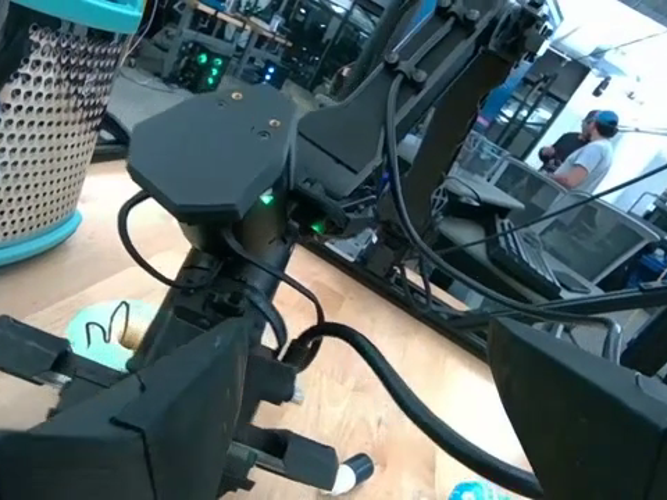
Depth-wise, the surface at column 7, row 304 exceeds the surface at column 200, row 404 by 0.227 m.
From the viewpoint of this photo, the surface at column 141, row 227 is 0.475 m away.
In the real scene, the surface at column 7, row 304 and the surface at column 141, row 227 are separated by 0.184 m, point to point.
In terms of distance to the camera, between the surface at column 605, row 457 and the surface at column 216, row 232 the larger belongs to the surface at column 216, row 232.
